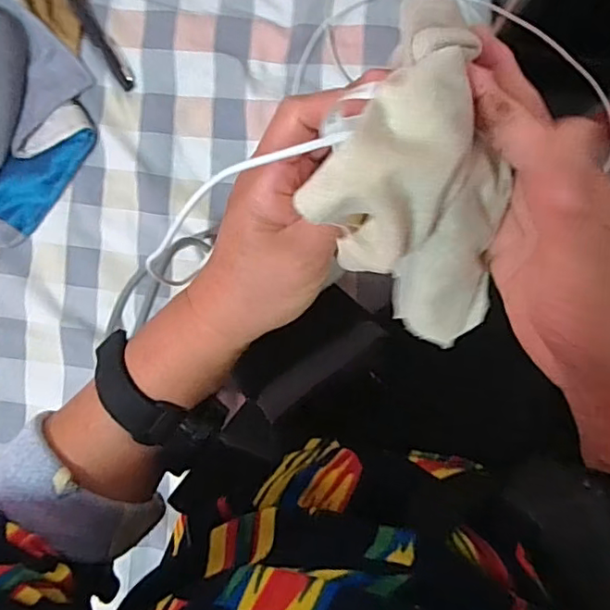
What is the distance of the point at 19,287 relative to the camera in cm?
52.8

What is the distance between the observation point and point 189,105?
0.512m

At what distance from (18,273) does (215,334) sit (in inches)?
13.48

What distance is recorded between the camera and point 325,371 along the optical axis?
42.7 centimetres

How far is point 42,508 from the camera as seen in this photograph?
0.296 metres

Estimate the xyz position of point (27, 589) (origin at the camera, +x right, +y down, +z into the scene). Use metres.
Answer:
(-0.125, 0.125, 0.262)

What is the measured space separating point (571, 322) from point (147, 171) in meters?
0.418

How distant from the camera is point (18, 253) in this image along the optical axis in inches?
20.89

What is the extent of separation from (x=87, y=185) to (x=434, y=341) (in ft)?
1.259

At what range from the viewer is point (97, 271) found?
53.0cm

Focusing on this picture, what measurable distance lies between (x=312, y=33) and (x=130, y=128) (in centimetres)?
19.3

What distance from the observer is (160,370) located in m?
0.286

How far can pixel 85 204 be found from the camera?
1.726 feet

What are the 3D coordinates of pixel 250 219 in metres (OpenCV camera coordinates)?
(-0.025, -0.040, 0.252)

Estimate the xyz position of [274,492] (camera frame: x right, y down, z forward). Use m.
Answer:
(-0.020, 0.112, 0.357)

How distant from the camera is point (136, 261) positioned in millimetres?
525
